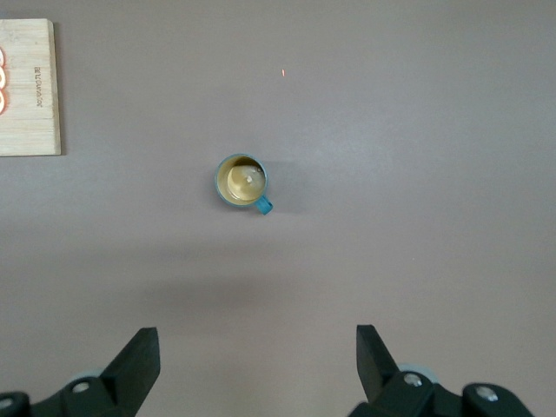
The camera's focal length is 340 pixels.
### Depth estimate for point (483, 102), please.
0.602 metres

### Depth estimate for point (47, 183), please.
0.634 metres

### Depth estimate for point (470, 123), please.
0.605 metres

### Depth estimate for point (290, 399), please.
0.649 metres

### Depth estimate for point (283, 194), please.
0.624 metres

### Depth estimate for point (309, 88), please.
0.610 metres

